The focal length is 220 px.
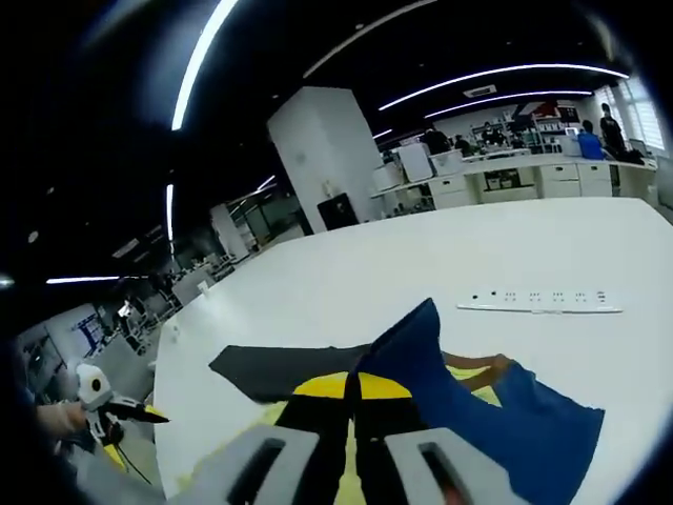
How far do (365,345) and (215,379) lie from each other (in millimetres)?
340

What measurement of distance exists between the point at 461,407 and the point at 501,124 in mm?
6089

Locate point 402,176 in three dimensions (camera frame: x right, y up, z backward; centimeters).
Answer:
(59.6, 102.3, -225.4)

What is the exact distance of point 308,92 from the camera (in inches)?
84.75

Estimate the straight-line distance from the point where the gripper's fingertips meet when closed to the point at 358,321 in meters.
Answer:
0.274

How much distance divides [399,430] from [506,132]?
6070mm

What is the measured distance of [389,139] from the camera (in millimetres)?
4922

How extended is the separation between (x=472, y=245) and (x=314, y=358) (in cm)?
42.6

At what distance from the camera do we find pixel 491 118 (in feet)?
11.852

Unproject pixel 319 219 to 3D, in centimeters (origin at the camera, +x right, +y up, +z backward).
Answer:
(-40.4, 68.8, -301.8)

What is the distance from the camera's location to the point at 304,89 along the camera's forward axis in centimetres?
212.3

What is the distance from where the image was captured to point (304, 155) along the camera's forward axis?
8.681ft

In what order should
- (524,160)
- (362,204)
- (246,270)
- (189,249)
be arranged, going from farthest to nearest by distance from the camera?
(189,249), (362,204), (524,160), (246,270)

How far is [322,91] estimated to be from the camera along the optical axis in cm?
228.5

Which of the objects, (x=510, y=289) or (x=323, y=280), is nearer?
(x=510, y=289)

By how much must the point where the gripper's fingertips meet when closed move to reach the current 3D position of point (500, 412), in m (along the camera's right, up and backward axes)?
(0.131, -0.080, -0.011)

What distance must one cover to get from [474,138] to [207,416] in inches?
244.75

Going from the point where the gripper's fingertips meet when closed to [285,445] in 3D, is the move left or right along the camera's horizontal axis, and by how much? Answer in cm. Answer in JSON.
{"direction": "left", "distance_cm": 3.0}

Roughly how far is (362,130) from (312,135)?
78.1 centimetres

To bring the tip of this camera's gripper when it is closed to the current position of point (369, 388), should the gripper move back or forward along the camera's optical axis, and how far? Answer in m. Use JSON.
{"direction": "back", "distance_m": 0.042}

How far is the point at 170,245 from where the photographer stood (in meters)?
4.071

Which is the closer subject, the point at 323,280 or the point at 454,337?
the point at 454,337

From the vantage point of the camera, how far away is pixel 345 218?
2574 mm

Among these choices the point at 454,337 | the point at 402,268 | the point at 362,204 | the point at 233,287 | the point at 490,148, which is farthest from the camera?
the point at 490,148

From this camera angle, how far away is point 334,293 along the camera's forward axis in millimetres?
539

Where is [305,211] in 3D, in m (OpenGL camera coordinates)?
(-0.625, 0.831, -3.132)

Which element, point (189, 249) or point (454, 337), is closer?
point (454, 337)
